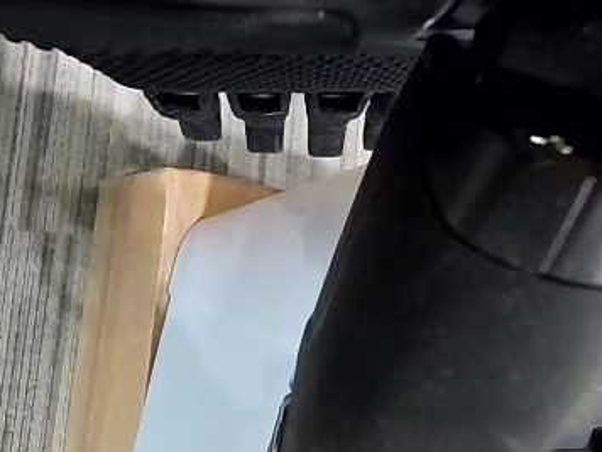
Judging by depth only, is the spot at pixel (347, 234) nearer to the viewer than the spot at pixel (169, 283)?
Yes.
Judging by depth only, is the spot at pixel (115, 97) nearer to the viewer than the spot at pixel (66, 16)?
No.
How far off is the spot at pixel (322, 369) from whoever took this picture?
6.9 cm.
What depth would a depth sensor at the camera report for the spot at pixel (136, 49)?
6.8 cm.
